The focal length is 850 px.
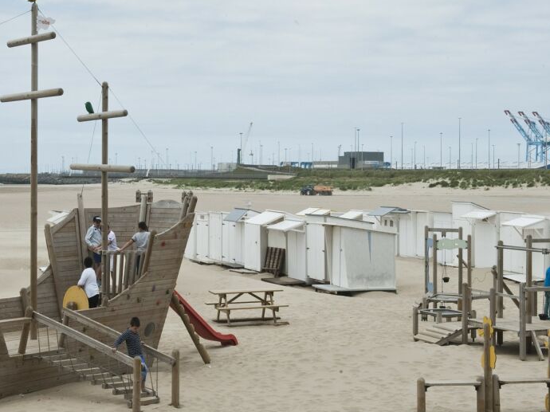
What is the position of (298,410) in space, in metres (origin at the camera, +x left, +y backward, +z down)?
(-0.32, -12.36, 2.92)

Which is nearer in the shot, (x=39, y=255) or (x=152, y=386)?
(x=152, y=386)

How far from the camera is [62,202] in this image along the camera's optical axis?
70.6m

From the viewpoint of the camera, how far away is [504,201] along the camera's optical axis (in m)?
65.5

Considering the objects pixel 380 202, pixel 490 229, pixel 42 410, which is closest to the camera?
pixel 42 410

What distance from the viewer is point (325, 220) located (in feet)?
82.7

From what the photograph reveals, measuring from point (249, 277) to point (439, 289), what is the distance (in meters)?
6.00

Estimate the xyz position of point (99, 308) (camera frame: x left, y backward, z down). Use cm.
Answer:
(289, -1393, 169)

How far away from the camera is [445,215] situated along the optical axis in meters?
31.1

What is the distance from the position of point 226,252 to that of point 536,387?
17582 mm

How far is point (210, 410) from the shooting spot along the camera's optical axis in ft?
40.4

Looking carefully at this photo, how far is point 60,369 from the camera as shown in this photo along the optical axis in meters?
13.4

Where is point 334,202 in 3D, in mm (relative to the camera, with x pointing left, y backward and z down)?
(-4465, -65523, -247)

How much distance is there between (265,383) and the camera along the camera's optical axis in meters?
14.2

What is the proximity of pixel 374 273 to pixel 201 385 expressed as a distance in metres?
11.7

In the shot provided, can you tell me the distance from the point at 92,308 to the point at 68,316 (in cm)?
43

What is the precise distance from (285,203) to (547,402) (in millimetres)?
55923

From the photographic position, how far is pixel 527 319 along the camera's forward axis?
1752 cm

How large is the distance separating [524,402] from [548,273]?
5822 millimetres

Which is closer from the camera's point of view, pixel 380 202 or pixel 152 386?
pixel 152 386

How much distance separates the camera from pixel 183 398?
13016 millimetres

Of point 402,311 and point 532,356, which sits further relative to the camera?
point 402,311

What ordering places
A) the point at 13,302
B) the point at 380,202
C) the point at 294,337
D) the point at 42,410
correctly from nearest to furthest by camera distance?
the point at 42,410, the point at 13,302, the point at 294,337, the point at 380,202
